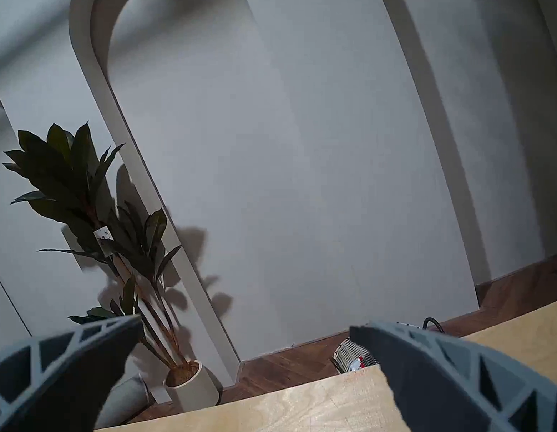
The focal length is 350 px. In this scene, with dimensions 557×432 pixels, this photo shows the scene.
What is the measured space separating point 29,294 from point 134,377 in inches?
34.14

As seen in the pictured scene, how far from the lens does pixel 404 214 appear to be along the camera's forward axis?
1.53 metres

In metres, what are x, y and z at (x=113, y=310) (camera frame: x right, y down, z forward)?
(-0.795, 0.460, 1.593)

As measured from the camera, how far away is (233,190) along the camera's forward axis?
1742 mm

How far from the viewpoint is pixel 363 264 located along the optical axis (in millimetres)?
1603

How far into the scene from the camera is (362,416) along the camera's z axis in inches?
15.32

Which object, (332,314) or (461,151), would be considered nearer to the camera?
(461,151)

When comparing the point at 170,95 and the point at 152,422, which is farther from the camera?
the point at 170,95

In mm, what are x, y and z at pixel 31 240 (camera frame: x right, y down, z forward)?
(-1451, 139, 1865)

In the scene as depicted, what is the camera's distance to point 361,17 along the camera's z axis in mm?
1359

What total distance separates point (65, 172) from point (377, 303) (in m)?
1.50

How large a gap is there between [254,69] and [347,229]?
2.789 ft

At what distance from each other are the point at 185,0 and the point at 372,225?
1.36 m

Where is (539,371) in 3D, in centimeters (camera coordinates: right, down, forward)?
(28.5, 16.6, 34.0)

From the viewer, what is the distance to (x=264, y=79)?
5.278 ft

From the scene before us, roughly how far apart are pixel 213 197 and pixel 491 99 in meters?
1.42

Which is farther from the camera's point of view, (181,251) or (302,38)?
(181,251)

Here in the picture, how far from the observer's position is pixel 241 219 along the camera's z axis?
177.6cm

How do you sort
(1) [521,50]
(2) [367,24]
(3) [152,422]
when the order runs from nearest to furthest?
(3) [152,422], (2) [367,24], (1) [521,50]

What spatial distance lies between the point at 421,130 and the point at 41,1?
5.983ft

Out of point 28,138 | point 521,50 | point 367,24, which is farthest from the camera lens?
point 521,50

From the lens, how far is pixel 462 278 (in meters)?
1.59

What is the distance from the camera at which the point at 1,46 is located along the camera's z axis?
1.45m
